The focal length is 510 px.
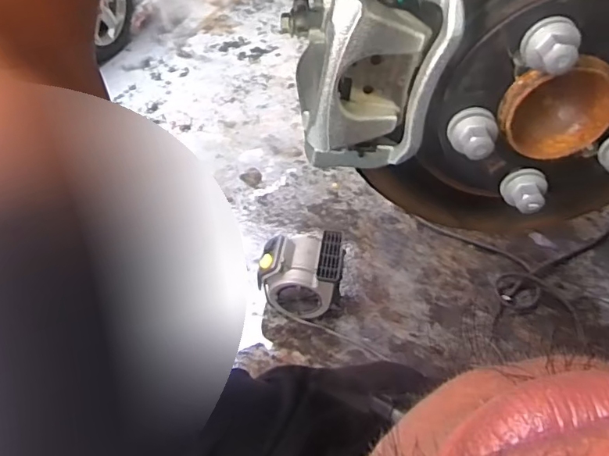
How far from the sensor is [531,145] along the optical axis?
344 millimetres

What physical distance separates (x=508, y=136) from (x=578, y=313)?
1913 millimetres

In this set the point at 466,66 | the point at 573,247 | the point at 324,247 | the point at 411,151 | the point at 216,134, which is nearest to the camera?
the point at 466,66

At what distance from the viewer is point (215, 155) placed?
2.712 meters

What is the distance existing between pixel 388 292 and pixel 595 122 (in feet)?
5.738

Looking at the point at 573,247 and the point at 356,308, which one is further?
the point at 573,247

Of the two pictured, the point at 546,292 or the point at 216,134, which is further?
the point at 216,134

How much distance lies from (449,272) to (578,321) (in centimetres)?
49.9

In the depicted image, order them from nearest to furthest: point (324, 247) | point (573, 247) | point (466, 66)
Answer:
point (466, 66) → point (324, 247) → point (573, 247)

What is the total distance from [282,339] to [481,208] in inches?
59.77

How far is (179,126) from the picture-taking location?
2.841m

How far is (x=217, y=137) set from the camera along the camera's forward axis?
283.9 centimetres

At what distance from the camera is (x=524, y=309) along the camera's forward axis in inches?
77.95

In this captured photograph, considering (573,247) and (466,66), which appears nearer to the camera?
(466,66)

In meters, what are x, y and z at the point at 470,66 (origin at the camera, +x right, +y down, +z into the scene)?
(0.098, -0.096, 0.305)

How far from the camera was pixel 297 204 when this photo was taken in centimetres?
237.7

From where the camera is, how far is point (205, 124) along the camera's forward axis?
2.870 meters

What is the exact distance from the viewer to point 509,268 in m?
2.126

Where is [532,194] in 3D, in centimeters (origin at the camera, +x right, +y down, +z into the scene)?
(14.9, -2.2, 33.5)

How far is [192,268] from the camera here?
78.71 inches

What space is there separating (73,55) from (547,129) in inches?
11.44

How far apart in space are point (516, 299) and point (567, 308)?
189 millimetres

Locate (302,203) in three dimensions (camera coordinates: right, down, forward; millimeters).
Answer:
(-8, -114, 2379)
